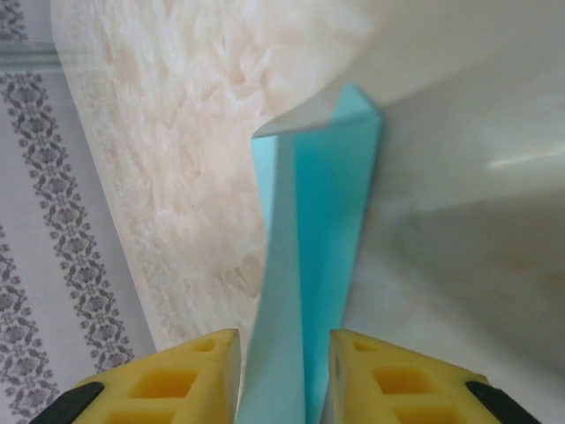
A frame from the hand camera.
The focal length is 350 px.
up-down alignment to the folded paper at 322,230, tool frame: Up 0.012 meters.
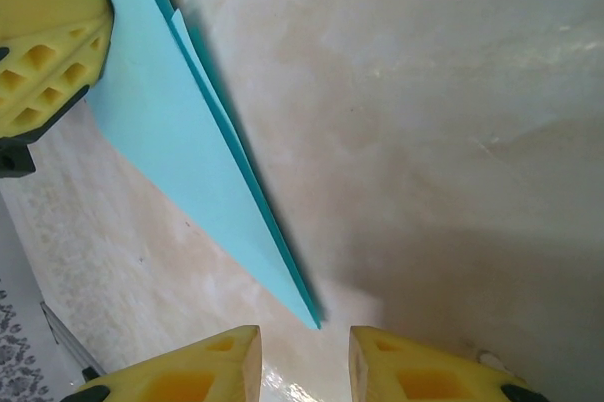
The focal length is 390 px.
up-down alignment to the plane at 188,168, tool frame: Up 0.023 meters.
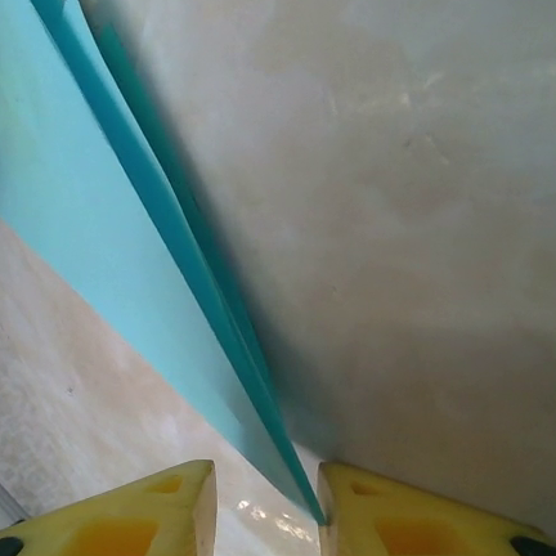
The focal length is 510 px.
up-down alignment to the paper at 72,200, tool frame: Up 0.042 meters.
